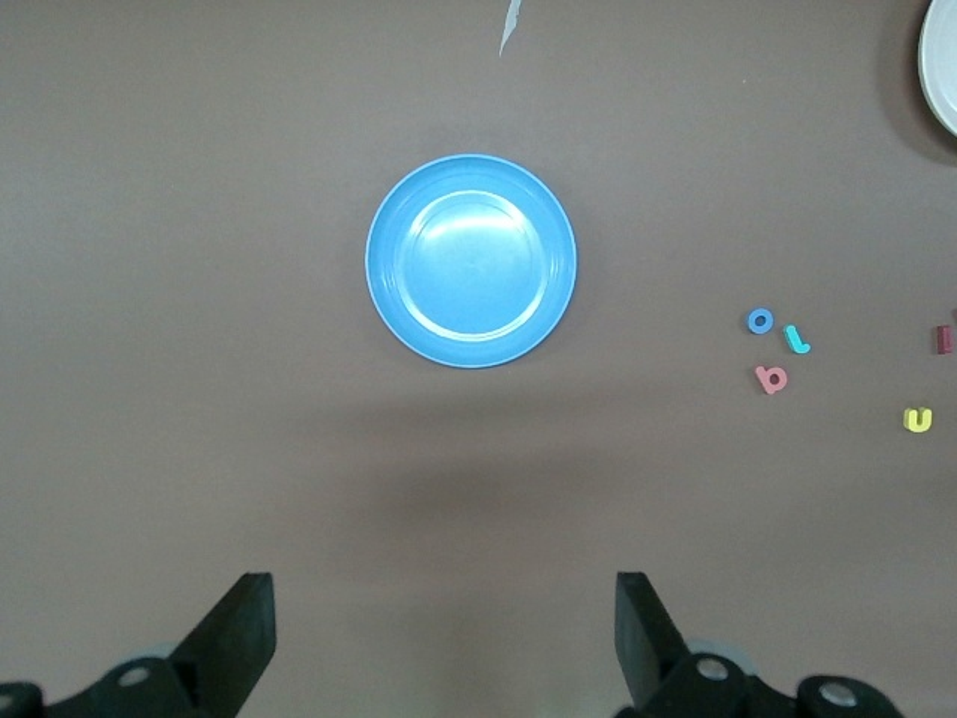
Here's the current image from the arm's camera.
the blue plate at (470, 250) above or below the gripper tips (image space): Above.
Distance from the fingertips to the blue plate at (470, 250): 17 inches.
